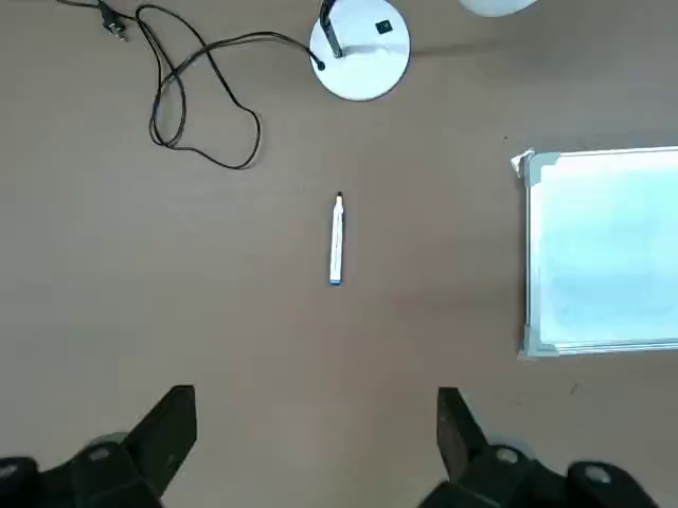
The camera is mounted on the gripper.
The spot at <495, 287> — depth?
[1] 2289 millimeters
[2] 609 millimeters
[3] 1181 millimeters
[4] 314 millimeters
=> [2]
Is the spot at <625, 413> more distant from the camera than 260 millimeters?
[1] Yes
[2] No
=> [1]
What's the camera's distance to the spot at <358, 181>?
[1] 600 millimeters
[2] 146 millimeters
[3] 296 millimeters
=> [1]
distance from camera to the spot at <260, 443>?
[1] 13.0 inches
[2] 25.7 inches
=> [2]
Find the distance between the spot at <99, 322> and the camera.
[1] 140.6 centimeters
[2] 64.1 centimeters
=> [2]
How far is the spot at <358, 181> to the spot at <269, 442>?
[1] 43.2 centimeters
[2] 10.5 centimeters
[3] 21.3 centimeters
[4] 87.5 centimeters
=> [1]
